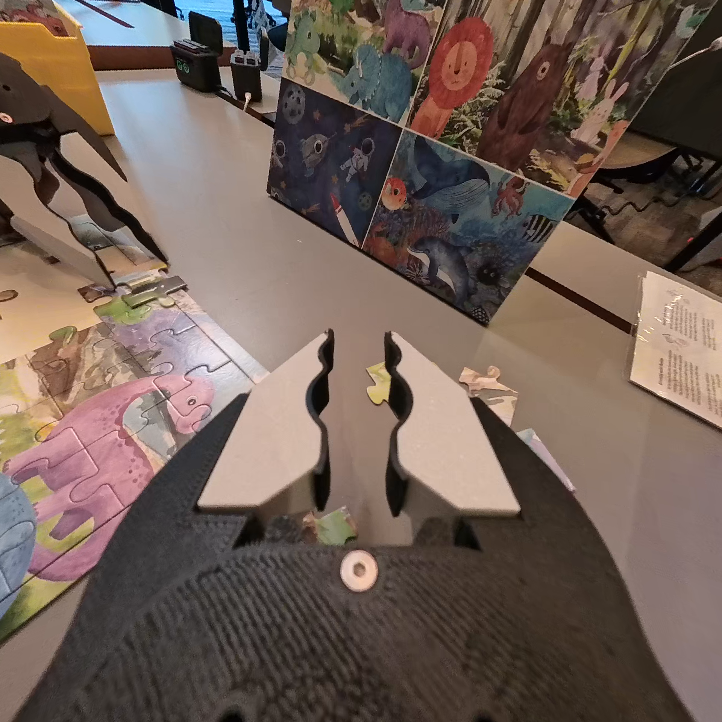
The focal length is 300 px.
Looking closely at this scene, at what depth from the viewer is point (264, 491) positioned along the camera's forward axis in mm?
66

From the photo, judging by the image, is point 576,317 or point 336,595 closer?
point 336,595

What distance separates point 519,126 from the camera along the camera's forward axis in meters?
0.218

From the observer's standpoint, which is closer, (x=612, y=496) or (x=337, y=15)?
(x=612, y=496)

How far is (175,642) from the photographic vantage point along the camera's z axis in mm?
42

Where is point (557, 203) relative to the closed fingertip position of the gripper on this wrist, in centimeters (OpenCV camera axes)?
(14.3, -10.0, 6.8)

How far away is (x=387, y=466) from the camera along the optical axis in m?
0.189

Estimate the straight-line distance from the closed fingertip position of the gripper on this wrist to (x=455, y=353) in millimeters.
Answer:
132

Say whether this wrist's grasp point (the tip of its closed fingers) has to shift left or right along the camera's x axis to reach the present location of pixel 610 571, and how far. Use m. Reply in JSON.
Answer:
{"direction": "right", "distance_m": 0.044}

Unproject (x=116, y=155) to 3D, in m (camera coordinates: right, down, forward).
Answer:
(-0.305, -0.257, 0.377)

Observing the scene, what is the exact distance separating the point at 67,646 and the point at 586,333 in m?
0.369

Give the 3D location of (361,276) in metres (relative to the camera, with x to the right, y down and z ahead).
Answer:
(0.001, -0.084, 0.301)

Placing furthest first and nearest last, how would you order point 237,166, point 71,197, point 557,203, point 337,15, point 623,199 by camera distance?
point 623,199, point 237,166, point 71,197, point 337,15, point 557,203

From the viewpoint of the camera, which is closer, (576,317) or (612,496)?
(612,496)

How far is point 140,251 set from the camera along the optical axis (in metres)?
0.279

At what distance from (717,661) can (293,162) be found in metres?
0.482

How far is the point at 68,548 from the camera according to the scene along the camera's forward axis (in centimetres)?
14.6

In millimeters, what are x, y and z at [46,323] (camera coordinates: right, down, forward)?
(-227, -27, 219)

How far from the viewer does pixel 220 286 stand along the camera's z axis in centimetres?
26.6

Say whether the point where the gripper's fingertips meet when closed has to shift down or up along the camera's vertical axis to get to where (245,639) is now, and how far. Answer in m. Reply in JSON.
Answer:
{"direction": "down", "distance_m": 0.054}

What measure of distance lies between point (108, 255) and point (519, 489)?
1.157ft

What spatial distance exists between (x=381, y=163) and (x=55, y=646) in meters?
0.370

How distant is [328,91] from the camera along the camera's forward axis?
0.284 metres

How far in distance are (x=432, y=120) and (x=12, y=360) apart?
35.0 centimetres

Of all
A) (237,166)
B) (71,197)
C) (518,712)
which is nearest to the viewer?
(518,712)

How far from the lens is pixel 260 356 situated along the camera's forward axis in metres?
0.228

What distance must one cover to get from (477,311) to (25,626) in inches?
13.06
